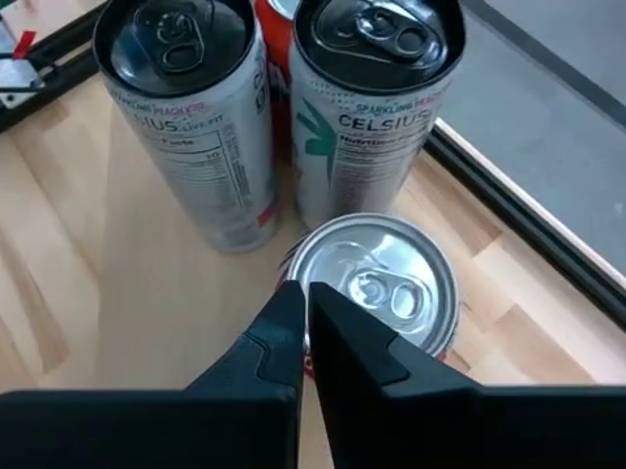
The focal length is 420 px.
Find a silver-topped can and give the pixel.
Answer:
[381, 287]

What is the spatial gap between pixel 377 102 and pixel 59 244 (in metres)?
0.411

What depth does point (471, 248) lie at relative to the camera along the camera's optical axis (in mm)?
431

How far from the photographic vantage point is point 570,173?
1441mm

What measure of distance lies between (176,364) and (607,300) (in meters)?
0.376

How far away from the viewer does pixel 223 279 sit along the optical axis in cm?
26.4

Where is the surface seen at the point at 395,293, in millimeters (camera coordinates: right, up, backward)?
(26, -19, -138)

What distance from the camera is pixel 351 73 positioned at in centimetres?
12.9

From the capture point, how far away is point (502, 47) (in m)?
1.627

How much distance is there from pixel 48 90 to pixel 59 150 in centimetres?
7.9

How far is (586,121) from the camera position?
1510 mm

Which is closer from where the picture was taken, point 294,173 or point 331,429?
point 331,429

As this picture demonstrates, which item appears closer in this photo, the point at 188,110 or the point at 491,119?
the point at 188,110

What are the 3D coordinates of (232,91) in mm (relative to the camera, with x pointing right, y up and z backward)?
(-26, 46, -133)

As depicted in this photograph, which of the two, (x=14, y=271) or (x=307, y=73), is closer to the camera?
(x=307, y=73)

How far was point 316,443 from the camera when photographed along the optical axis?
0.235 metres

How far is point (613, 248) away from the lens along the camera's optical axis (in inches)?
53.13

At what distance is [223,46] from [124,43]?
0.033m
